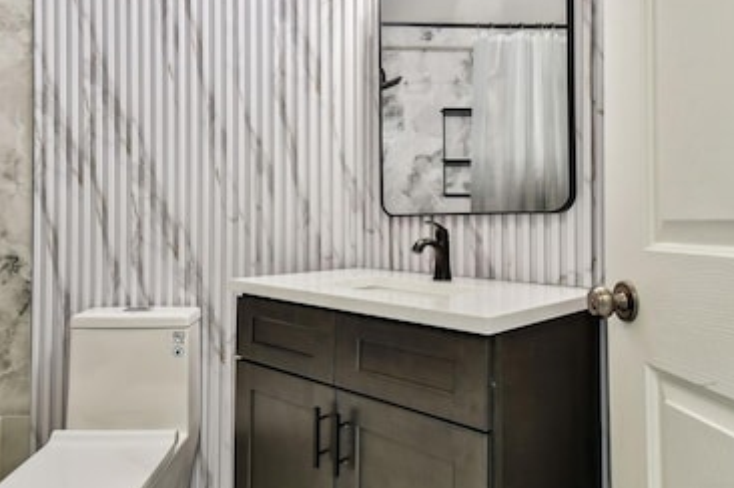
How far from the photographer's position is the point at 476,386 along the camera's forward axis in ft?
3.82

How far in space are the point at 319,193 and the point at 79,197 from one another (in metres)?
0.87

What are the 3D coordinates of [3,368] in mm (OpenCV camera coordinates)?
(-1331, 452, 2075)

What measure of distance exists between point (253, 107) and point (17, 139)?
2.87 ft

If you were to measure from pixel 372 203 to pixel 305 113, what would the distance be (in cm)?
41

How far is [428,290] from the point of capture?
1.66 meters

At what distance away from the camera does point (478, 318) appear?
1143 mm

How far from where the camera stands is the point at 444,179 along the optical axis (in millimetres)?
1883

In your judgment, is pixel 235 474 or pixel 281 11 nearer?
pixel 235 474

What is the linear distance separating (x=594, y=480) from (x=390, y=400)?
527 mm

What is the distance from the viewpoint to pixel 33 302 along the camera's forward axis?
2.06m

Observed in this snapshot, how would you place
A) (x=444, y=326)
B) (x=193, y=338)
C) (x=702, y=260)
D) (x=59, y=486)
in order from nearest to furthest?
(x=702, y=260) → (x=444, y=326) → (x=59, y=486) → (x=193, y=338)

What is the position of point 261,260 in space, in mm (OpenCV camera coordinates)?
(-386, 56, 2104)

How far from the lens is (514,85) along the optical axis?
1695 millimetres

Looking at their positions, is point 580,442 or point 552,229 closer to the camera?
point 580,442

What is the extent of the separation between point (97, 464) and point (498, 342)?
1.21 m

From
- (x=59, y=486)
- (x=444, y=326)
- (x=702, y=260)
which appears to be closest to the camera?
(x=702, y=260)

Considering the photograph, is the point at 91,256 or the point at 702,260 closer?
the point at 702,260

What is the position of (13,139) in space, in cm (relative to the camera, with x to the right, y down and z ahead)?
(-130, -38, 205)

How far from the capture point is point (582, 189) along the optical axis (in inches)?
61.9

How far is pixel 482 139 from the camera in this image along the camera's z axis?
1.80 m

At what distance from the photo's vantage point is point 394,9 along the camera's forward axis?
195cm

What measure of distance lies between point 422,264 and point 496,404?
0.85m
